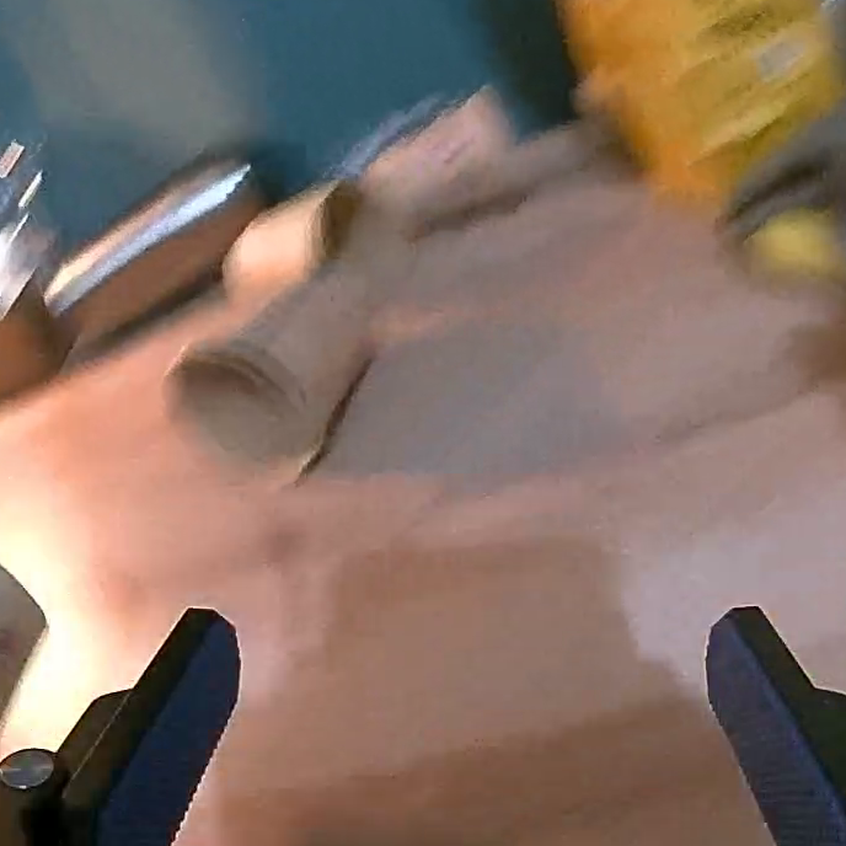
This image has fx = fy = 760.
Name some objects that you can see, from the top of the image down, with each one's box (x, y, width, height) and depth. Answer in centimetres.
brown paper cup: [223, 181, 142, 118], 37.5 cm
brown paper cup: [168, 261, 205, 206], 34.7 cm

